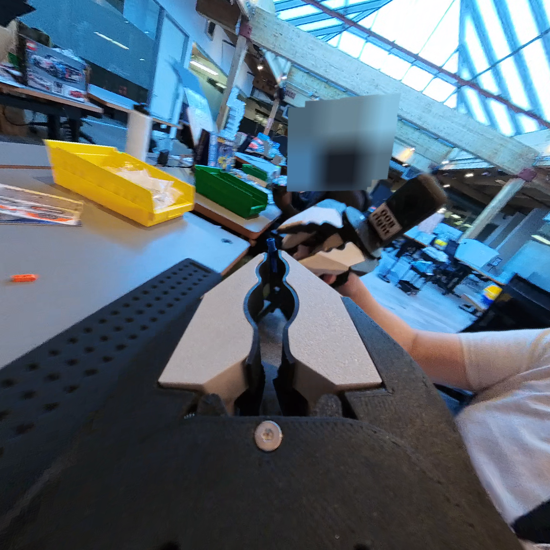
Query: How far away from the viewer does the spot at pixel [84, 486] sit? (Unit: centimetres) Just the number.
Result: 4.5
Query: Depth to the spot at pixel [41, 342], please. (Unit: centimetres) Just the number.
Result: 28.2
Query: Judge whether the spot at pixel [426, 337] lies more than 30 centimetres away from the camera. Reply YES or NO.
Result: YES.
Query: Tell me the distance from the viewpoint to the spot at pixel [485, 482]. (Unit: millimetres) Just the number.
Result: 280
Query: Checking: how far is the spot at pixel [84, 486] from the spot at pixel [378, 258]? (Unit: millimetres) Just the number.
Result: 287
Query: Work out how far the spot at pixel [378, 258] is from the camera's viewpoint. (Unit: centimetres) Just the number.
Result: 27.5
